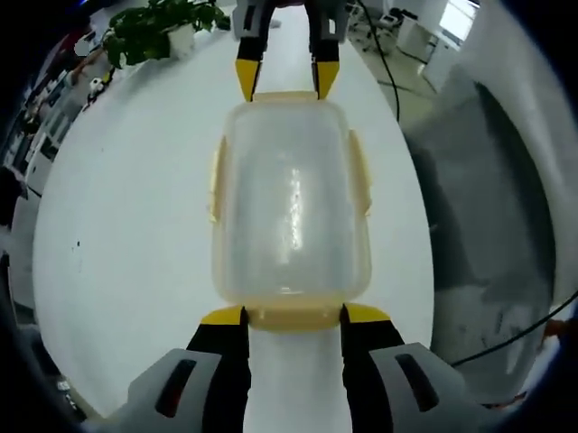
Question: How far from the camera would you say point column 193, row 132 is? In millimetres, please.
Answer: 247 millimetres

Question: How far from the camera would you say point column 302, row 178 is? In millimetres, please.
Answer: 203 millimetres

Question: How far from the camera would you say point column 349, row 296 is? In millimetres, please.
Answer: 176 millimetres

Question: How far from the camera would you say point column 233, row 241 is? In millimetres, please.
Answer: 187 millimetres

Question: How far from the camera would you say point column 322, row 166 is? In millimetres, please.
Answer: 207 millimetres

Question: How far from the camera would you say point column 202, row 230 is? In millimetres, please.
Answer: 203 millimetres

